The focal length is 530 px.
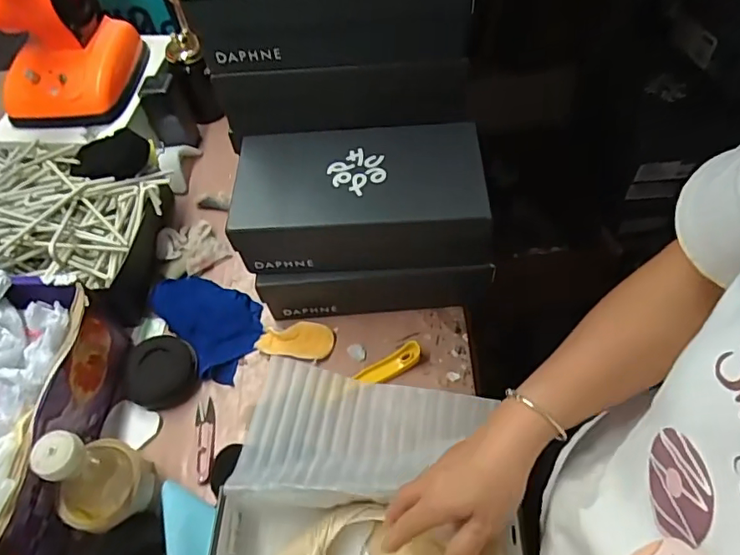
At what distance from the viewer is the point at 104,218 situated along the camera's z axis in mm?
729

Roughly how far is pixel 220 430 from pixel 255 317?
0.519 feet

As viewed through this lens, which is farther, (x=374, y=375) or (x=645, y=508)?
(x=374, y=375)

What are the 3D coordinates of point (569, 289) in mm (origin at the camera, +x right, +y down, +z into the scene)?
(444, 27, 1195)

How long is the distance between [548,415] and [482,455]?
59 mm

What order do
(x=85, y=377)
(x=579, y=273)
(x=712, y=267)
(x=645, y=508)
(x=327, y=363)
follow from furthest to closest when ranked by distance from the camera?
(x=579, y=273), (x=327, y=363), (x=85, y=377), (x=712, y=267), (x=645, y=508)

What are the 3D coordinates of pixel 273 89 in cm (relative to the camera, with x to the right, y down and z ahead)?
(-11.5, -22.4, 62.9)

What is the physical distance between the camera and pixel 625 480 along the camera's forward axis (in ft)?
1.093

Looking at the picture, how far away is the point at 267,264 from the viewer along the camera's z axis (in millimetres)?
653

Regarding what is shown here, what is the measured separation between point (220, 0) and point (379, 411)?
0.475 metres

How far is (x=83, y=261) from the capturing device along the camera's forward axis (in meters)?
0.718

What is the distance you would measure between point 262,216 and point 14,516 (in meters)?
0.372

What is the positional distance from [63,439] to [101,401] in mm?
190

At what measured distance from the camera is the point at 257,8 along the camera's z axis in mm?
546

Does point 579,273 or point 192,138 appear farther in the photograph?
point 579,273

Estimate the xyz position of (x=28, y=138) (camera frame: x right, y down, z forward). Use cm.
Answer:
(-52.6, -21.5, 81.4)

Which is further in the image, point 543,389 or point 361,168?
point 361,168

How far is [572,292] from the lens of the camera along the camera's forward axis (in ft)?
3.938

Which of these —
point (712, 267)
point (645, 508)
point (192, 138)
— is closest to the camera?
point (645, 508)

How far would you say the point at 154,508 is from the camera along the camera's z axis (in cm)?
59.2

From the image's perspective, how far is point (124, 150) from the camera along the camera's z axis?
75.2cm

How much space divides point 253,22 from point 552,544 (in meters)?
0.555

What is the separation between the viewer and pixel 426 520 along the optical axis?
0.426m
